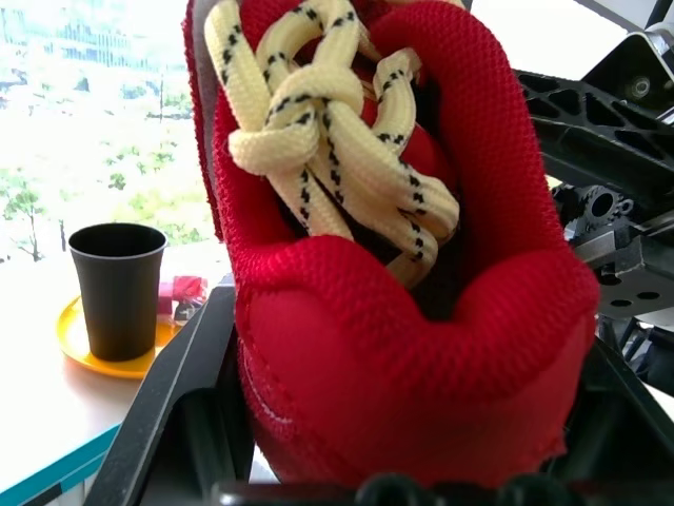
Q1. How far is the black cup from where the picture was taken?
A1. 0.381 m

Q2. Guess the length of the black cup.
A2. 0.136 m

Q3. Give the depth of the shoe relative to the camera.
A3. 0.054 m

